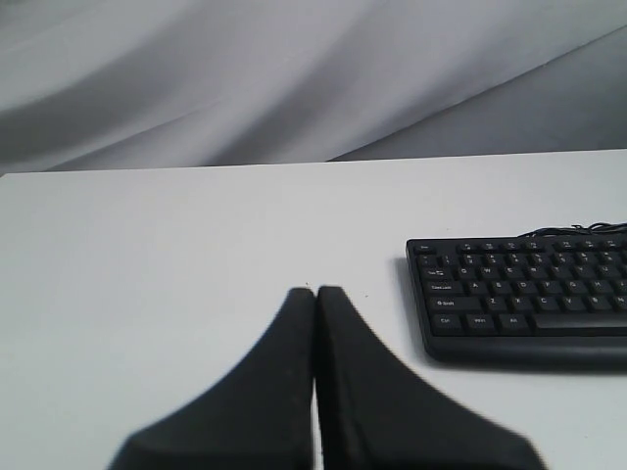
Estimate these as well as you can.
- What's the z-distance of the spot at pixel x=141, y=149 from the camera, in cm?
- I'd say 80.2 cm.
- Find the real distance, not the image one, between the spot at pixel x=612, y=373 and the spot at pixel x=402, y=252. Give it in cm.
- ~19.5 cm
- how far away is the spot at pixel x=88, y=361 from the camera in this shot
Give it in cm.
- 35.3 cm.
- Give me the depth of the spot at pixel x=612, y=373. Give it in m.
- Somewhere near 0.354 m.
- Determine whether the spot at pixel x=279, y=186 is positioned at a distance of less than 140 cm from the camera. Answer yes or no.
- yes
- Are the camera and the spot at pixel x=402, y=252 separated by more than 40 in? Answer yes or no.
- no
